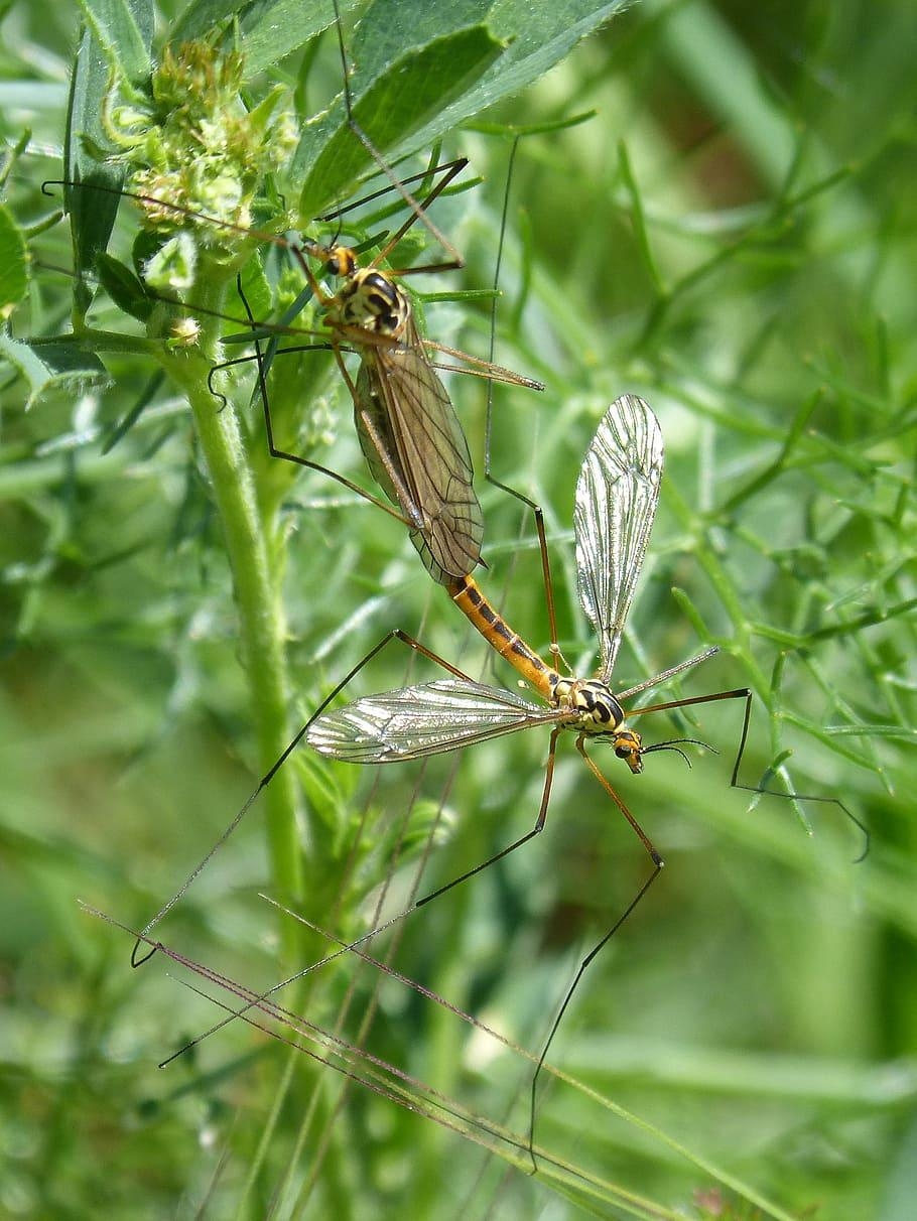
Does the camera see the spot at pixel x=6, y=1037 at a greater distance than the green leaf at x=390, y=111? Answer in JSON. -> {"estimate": true}
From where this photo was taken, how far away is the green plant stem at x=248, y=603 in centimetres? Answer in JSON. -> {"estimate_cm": 11.0}
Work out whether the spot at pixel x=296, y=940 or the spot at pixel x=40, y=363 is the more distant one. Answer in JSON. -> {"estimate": "spot at pixel x=296, y=940"}
